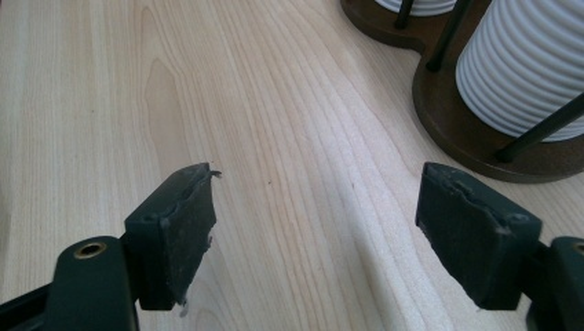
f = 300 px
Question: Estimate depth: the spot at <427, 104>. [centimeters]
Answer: It's roughly 16.8 cm from the lens.

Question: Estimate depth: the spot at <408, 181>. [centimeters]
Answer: It's roughly 16.3 cm from the lens.

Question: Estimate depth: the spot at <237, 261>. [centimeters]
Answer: It's roughly 15.6 cm from the lens.

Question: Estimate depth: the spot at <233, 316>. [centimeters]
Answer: It's roughly 14.7 cm from the lens.

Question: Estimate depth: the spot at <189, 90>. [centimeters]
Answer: It's roughly 20.3 cm from the lens.

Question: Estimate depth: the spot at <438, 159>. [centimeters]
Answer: It's roughly 16.6 cm from the lens.

